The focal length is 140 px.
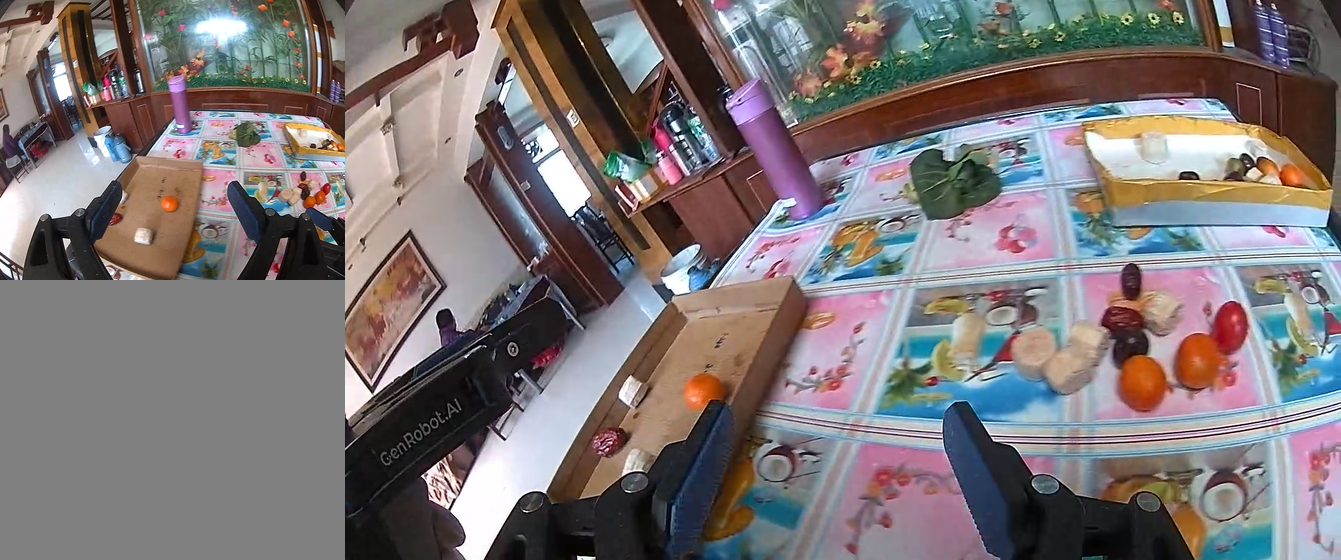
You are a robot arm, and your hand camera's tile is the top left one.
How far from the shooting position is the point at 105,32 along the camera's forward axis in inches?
134.62

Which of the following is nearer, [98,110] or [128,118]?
[128,118]

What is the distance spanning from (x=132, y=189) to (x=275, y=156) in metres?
0.434

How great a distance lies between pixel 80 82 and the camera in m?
1.618

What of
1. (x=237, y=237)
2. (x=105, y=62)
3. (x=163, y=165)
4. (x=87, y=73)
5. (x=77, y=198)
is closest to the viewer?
(x=237, y=237)

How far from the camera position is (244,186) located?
0.305 m

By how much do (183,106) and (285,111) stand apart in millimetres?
1221

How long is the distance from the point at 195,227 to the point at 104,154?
197.2cm

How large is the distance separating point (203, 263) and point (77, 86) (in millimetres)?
2333

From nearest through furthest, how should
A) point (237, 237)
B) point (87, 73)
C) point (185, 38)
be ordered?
point (237, 237)
point (185, 38)
point (87, 73)

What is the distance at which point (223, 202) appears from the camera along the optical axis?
11.17 inches

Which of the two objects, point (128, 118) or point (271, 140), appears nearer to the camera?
point (271, 140)

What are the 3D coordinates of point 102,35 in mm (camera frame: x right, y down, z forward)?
(-2423, -3606, 3499)

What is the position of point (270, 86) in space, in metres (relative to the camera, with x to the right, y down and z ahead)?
(0.928, -0.510, 1.052)

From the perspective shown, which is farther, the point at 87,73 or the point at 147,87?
the point at 87,73

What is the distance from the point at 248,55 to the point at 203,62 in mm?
458

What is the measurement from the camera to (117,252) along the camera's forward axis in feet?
0.678

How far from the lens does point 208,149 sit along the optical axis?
45.8 cm

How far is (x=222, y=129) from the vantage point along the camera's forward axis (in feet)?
1.796

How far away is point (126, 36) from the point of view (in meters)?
1.285

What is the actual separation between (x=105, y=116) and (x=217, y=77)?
170.0 centimetres

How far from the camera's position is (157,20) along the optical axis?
1.070m

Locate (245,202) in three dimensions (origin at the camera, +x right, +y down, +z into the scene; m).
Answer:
(0.046, 0.039, 0.075)
